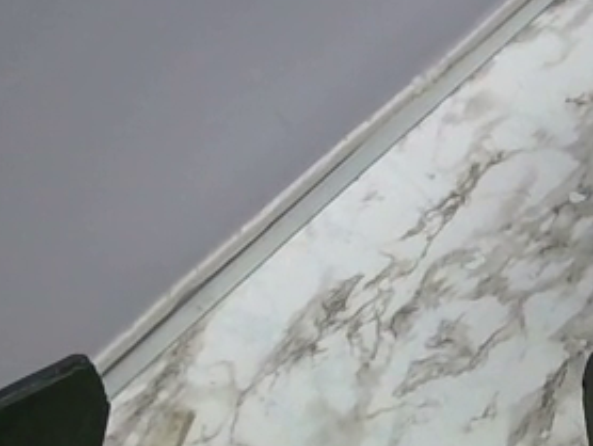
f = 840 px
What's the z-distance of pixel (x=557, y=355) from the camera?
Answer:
Roughly 0.546 metres from the viewpoint.
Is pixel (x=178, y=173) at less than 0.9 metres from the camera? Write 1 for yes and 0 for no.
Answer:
1
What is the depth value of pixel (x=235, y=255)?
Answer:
I'd say 0.706 metres.
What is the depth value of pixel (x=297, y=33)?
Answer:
Somewhere near 0.615 metres.
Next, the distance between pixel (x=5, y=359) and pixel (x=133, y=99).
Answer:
It's about 0.240 metres.
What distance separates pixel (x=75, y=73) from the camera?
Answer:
About 0.546 metres.
